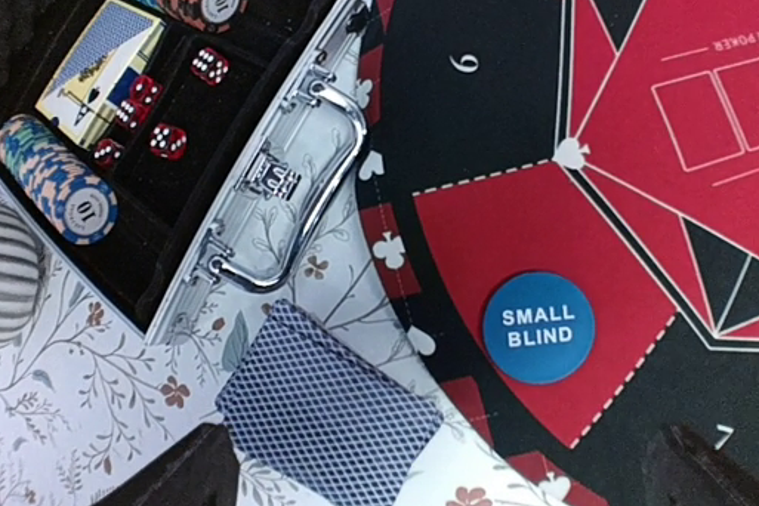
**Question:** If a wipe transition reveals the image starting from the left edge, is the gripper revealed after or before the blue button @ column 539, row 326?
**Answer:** before

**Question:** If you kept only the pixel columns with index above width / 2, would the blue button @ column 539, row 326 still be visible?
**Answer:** yes

